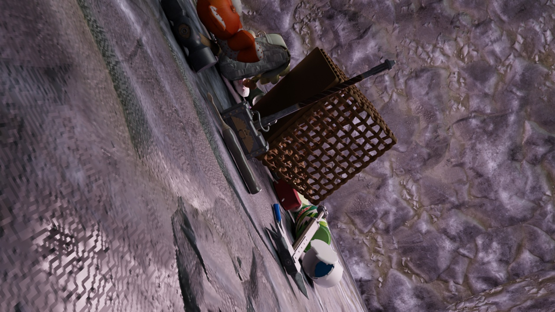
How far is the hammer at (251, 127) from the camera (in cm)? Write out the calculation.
Edge pixels: (238, 138), (394, 60)
True size across the line of sight: about 31.4 cm
Size in the image = sqrt((394 - 238)^2 + (138 - 60)^2) = 174 px
Focal length: about 400 px
Distance = focal length * true size / size in the image = 400 * 31.4 / 174 = 72.2 cm
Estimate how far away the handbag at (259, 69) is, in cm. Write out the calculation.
Edge pixels: (218, 58), (290, 58)
True size across the line of sight: about 17.8 cm
Size in the image = 290 - 218 = 72 px
Distance = focal length * true size / size in the image = 400 * 17.8 / 72 = 98.9 cm
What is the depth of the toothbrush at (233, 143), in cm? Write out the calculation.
Edge pixels: (207, 93), (257, 193)
True size across the line of sight: about 18.6 cm
Size in the image = sqrt((257 - 207)^2 + (193 - 93)^2) = 112 px
Distance = focal length * true size / size in the image = 400 * 18.6 / 112 = 66.4 cm
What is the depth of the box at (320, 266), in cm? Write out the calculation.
Edge pixels: (322, 240), (322, 287)
True size across the line of sight: about 10.4 cm
Size in the image = 287 - 240 = 47 px
Distance = focal length * true size / size in the image = 400 * 10.4 / 47 = 88.5 cm
